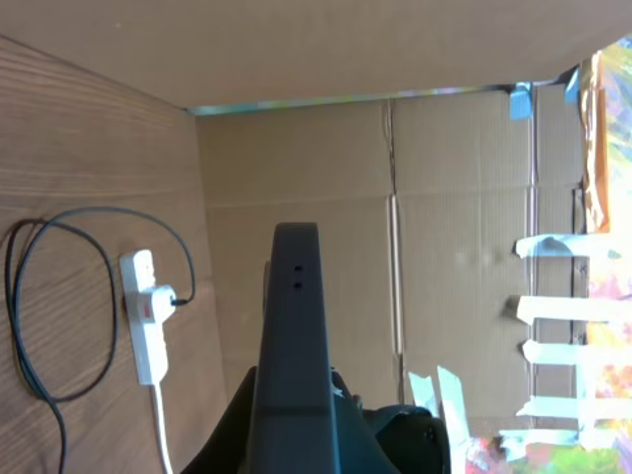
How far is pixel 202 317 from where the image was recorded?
943 millimetres

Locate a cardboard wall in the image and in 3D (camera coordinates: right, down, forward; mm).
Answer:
(432, 198), at (261, -87, 974)

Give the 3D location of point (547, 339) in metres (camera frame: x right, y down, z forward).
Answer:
(0.534, 0.237, 1.004)

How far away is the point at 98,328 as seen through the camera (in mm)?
552

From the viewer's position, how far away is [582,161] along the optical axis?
0.95 m

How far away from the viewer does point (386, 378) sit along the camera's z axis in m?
1.04

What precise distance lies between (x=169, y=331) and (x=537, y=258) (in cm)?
80.5

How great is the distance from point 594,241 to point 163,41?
3.148 ft

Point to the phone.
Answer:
(299, 328)

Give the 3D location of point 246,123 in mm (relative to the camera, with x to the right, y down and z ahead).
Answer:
(-159, -261, 976)

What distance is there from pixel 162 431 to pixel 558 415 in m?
0.90

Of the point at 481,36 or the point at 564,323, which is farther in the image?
the point at 564,323

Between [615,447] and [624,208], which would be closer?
[624,208]

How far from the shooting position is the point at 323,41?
55.0 cm

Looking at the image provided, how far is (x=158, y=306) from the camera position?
2.033ft

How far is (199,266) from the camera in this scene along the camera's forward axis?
945 millimetres

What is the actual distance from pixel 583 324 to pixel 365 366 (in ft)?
1.67

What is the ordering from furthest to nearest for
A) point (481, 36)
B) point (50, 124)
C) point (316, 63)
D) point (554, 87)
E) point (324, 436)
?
1. point (554, 87)
2. point (316, 63)
3. point (481, 36)
4. point (50, 124)
5. point (324, 436)

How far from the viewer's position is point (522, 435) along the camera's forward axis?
104.3 centimetres
